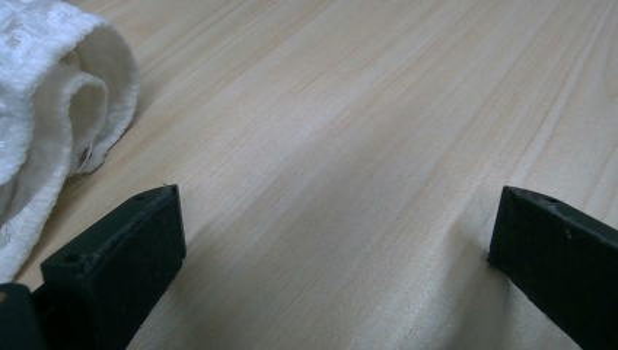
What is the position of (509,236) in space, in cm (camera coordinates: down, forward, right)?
(1.5, 7.9, 5.0)

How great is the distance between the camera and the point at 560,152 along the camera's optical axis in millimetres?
115

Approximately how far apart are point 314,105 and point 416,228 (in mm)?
59

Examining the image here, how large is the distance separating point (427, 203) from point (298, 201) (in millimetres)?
43

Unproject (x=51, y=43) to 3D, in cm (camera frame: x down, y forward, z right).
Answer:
(-3.3, 7.9, -6.5)

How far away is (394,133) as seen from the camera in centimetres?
11.9

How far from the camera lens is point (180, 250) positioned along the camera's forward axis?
0.281ft

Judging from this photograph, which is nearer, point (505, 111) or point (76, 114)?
point (76, 114)

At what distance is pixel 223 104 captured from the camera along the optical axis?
4.91 inches

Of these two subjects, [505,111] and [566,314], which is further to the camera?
[505,111]

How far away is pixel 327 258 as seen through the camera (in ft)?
0.321

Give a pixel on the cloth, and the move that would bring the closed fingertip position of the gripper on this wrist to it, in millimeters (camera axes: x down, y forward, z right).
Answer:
(50, 124), offset (-21, -27, -81)

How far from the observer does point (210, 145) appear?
116 mm

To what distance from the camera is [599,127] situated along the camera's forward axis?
0.120 meters

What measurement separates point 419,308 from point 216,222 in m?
0.067

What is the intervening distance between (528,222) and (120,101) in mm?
129

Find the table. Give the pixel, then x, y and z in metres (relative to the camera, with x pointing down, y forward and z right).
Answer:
(379, 110), at (-0.025, 0.124, 0.028)

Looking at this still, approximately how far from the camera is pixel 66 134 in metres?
0.091

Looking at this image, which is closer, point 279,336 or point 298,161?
point 279,336
